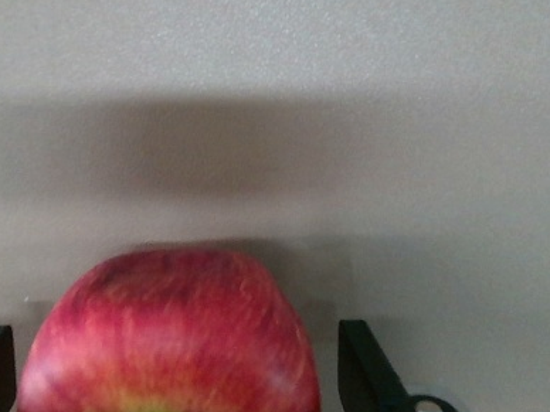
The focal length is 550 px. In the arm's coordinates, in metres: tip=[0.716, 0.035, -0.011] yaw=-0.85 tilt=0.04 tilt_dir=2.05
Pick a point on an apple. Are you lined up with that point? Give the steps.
Apple: at (173, 356)
Where the gripper would land: (179, 335)
Gap right in the picture ≈ 0.006 m
Gap up in the picture ≈ 0.025 m, after correcting for the viewing angle (in raw pixels, the point is below the landing spot)
Picture right, in the arm's axes = (cos(yaw), sin(yaw)) = (cos(-0.85), sin(-0.85)) = (0.660, -0.751)
Picture up, in the arm's axes = (-sin(yaw), cos(yaw)) = (0.751, 0.660)
Move = gap right * picture right + gap up * picture up = 0.006 * (0.660, -0.751) + 0.025 * (0.751, 0.660) = (0.023, 0.012) m
New position = tip + move = (0.716, 0.035) + (0.023, 0.012) = (0.739, 0.047) m
Length of the move = sqrt(0.023^2 + 0.012^2) = 0.026 m
Lined up (within 0.02 m)? 0.026 >= 0.02, so no
